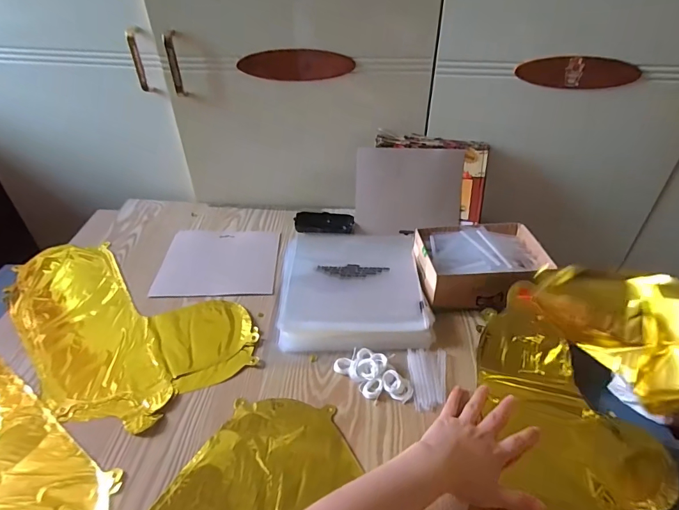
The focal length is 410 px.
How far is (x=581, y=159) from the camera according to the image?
736 mm

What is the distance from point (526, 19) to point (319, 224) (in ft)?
1.57

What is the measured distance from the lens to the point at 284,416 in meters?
0.48

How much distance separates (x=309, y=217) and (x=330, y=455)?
1.461ft

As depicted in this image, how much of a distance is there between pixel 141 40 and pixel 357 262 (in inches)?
21.13

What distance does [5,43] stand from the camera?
109.6cm

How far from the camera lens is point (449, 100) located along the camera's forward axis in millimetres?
721

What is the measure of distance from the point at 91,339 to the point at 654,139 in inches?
38.40

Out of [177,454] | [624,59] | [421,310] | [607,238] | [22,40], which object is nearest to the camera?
[177,454]

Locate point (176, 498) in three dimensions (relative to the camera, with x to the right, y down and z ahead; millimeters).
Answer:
(-165, 247, 416)

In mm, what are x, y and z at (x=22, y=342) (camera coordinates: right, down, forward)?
(-449, 124, 584)

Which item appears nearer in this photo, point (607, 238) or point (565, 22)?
point (565, 22)

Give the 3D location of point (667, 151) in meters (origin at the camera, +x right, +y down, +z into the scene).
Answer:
(0.596, -0.187, 0.727)

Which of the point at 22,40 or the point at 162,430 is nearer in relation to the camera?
the point at 162,430

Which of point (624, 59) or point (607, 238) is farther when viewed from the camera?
point (607, 238)

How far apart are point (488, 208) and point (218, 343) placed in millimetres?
527

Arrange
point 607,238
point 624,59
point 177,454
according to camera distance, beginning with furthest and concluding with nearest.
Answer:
point 607,238
point 624,59
point 177,454

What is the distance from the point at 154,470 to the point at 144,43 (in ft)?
2.21

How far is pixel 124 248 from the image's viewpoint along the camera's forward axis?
746 mm

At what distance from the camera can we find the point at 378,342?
559 millimetres

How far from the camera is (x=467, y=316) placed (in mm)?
606

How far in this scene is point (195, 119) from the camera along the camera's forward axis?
74.6 centimetres

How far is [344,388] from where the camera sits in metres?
0.51
